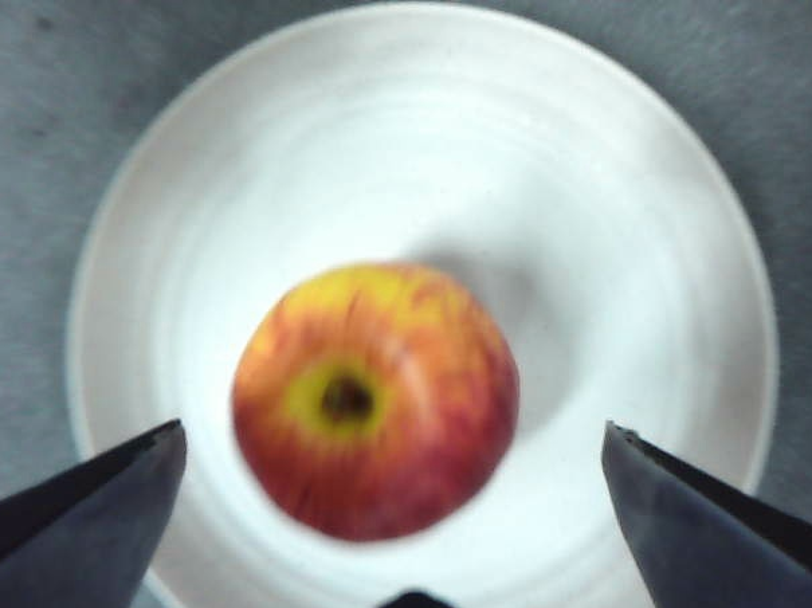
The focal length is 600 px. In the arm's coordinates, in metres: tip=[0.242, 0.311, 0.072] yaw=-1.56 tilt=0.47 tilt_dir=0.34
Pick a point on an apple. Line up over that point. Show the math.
Apple: at (375, 396)
Spot straight below the gripper: (407, 437)
Error right in the picture ≈ -0.007 m
Error up in the picture ≈ 0.009 m
Picture right, in the arm's axes = (cos(yaw), sin(yaw)) = (cos(-1.56), sin(-1.56)) = (0.011, -1.000)
Picture up, in the arm's axes = (-sin(yaw), cos(yaw)) = (1.000, 0.011)
Move = error right × picture right + error up × picture up = -0.007 × (0.011, -1.000) + 0.009 × (1.000, 0.011) = (0.009, 0.007) m
New position = tip + move = (0.242, 0.311) + (0.009, 0.007) = (0.251, 0.318) m
Length of the move = √(0.009² + 0.007²) = 0.011 m
Lined up already (within 0.02 m)? 0.011 < 0.02, so yes
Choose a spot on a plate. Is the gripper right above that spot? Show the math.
Plate: at (461, 140)
Spot straight below the gripper: (407, 437)
Error right in the picture ≈ 0.007 m
Error up in the picture ≈ 0.087 m
Picture right, in the arm's axes = (cos(yaw), sin(yaw)) = (cos(-1.56), sin(-1.56)) = (0.011, -1.000)
Picture up, in the arm's axes = (-sin(yaw), cos(yaw)) = (1.000, 0.011)
Move = error right × picture right + error up × picture up = 0.007 × (0.011, -1.000) + 0.087 × (1.000, 0.011) = (0.087, -0.006) m
New position = tip + move = (0.242, 0.311) + (0.087, -0.006) = (0.329, 0.305) m
Length of the move = √(0.087² + (-0.006)²) = 0.087 m
Lined up (within 0.02 m)? 0.087 ≥ 0.02, so no
